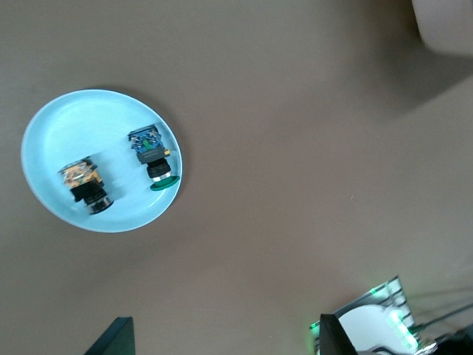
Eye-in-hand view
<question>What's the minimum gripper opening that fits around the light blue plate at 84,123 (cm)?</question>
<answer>19 centimetres</answer>
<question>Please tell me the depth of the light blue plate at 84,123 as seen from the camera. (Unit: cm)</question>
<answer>39 centimetres</answer>
